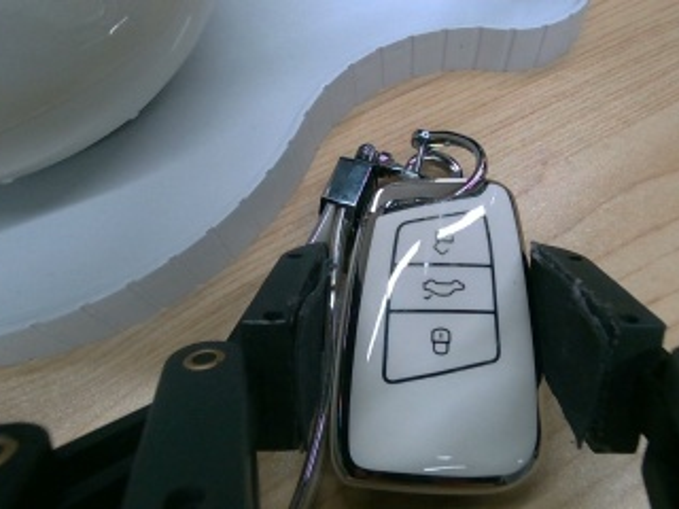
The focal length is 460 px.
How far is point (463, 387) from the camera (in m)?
0.080
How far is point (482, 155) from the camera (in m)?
0.118
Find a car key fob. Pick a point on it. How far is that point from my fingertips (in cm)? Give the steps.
Where the fingertips would meet: at (423, 285), depth ~ 11.4 cm
Car key fob: at (436, 404), depth ~ 7.9 cm
Ahead = object depth - fingertip depth = 7.9 - 11.4 = -3.5 cm
Right of the fingertips ~ -0.1 cm
Down from the fingertips ~ 1.8 cm
Total distance = sqrt(ahead**2 + right**2 + down**2) = sqrt((-3.5)**2 + (-0.1)**2 + 1.8**2) = 3.9 cm
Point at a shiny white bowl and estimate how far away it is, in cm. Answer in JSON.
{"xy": [54, 66], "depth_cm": 7.3}
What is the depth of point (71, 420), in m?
0.101
